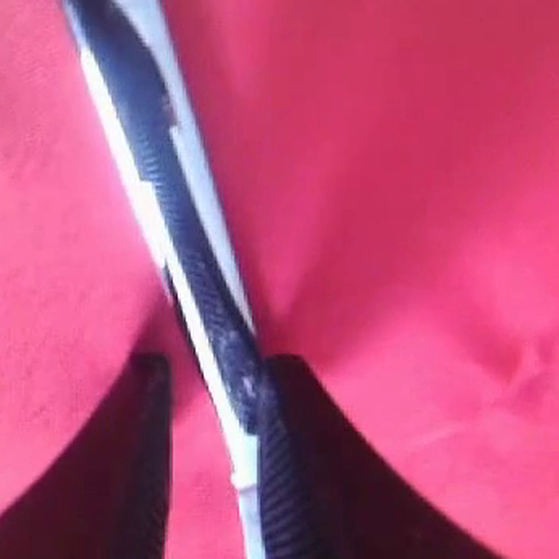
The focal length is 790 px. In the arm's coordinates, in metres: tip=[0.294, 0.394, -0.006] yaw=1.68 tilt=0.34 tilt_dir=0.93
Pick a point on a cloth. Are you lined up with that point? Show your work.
Cloth: at (456, 46)
Going straight down, the gripper lands at: (216, 403)
Gap right in the image: about 0.030 m
Gap up in the image: about 0.055 m
Image right, in the arm's axes = (cos(yaw), sin(yaw)) = (cos(1.68), sin(1.68)) = (-0.109, 0.994)
Image up, in the arm's axes = (-sin(yaw), cos(yaw)) = (-0.994, -0.109)
Move = gap right * image right + gap up * image up = 0.030 * (-0.109, 0.994) + 0.055 * (-0.994, -0.109) = (-0.058, 0.024) m
Goal = tip + move = (0.294, 0.394) + (-0.058, 0.024) = (0.236, 0.418) m
Length of the move = sqrt((-0.058)^2 + 0.024^2) = 0.063 m
Lined up (within 0.02 m)? 0.063 >= 0.02, so no
